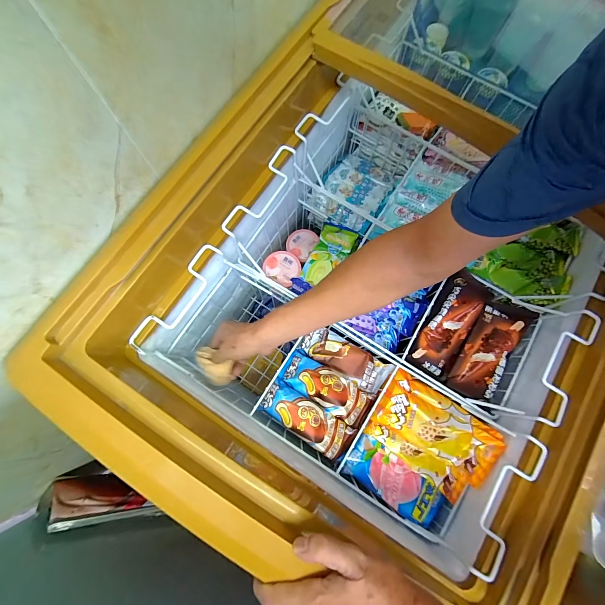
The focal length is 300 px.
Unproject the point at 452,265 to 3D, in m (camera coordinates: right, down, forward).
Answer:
(0.172, -0.043, 0.340)

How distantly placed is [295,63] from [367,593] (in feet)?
2.143

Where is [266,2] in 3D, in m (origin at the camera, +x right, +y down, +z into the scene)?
(-0.047, -0.395, 0.390)

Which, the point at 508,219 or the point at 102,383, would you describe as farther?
the point at 102,383

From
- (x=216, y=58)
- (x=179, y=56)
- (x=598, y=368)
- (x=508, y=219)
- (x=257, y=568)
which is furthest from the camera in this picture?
(x=598, y=368)

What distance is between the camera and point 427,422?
0.483m

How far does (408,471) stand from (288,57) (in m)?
0.676

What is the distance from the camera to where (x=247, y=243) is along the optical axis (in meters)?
0.558

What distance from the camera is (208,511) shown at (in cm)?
30.0

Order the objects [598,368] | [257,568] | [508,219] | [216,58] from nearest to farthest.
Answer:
[508,219] < [257,568] < [216,58] < [598,368]

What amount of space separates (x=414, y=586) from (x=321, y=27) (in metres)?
0.708

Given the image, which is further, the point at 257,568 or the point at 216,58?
the point at 216,58

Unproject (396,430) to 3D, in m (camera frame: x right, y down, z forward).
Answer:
(0.159, 0.217, 0.503)

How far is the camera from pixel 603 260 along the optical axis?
18.82 inches

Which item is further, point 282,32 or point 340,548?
point 282,32

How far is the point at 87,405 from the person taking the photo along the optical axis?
0.313 m

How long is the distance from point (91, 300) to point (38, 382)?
0.332 feet

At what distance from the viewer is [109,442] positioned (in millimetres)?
311

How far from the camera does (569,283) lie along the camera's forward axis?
1.756 ft

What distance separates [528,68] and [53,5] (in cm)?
97.3

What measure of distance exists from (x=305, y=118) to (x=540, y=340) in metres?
0.570

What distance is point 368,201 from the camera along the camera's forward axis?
2.298 ft

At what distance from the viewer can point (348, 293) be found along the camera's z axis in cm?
41.5
